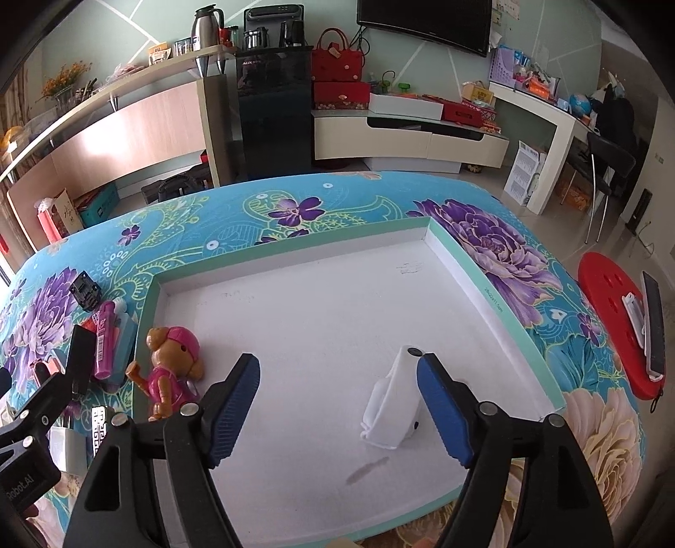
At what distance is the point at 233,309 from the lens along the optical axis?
0.21 metres

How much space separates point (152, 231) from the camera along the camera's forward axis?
0.28 m

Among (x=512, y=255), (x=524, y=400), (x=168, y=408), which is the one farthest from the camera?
(x=512, y=255)

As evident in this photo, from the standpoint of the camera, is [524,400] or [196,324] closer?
[524,400]

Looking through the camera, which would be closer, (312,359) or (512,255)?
(312,359)

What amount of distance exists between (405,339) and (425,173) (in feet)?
4.95

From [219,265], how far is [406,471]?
0.23m

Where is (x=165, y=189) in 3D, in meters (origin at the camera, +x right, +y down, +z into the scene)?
(-0.693, -0.407, 0.824)

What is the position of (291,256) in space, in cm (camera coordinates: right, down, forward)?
(-4.2, -3.1, 24.0)

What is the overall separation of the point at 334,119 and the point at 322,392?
1220mm

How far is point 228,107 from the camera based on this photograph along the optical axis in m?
1.04

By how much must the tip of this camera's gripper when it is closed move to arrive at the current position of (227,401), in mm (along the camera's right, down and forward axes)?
(-38, 1, -53)

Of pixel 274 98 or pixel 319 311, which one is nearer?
pixel 319 311

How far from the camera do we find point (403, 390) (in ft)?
0.41

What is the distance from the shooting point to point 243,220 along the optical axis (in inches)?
11.47

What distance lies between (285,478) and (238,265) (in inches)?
7.17

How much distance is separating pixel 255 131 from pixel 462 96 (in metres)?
1.46

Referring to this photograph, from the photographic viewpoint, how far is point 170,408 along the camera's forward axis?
0.12 m

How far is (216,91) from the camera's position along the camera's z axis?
736mm

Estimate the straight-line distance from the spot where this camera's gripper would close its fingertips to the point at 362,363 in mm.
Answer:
60

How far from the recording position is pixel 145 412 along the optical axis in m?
0.13

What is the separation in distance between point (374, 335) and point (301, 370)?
6.2cm

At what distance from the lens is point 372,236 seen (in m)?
0.26

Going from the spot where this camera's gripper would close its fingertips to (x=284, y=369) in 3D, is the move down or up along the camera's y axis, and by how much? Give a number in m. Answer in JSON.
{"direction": "down", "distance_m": 0.021}

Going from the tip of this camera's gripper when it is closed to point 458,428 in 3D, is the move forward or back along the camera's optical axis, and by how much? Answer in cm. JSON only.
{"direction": "back", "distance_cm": 6.2}

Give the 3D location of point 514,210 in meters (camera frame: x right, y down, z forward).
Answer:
(1.085, -0.486, 1.248)

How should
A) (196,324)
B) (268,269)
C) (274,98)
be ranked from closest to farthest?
(196,324), (268,269), (274,98)
